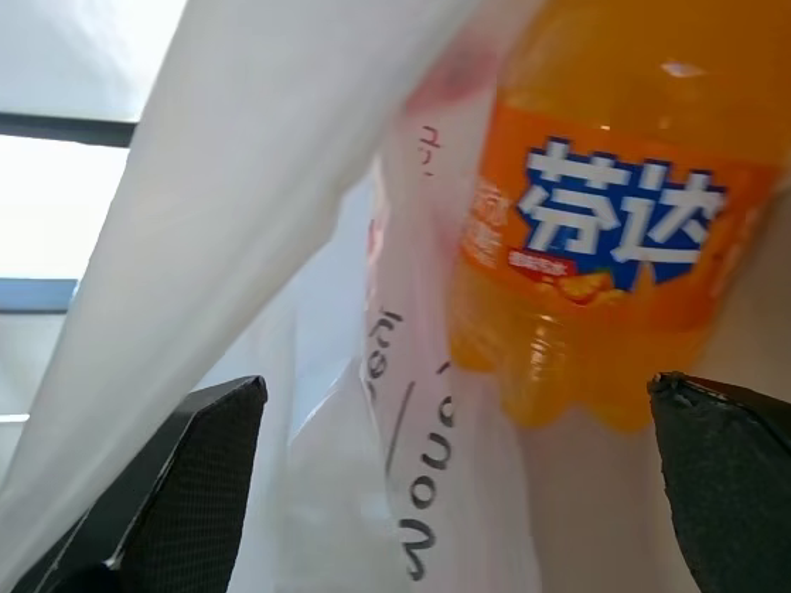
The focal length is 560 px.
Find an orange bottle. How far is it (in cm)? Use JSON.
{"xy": [593, 297], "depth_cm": 11.9}
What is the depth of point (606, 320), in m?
0.12
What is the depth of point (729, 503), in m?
0.08
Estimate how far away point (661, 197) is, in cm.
10.6
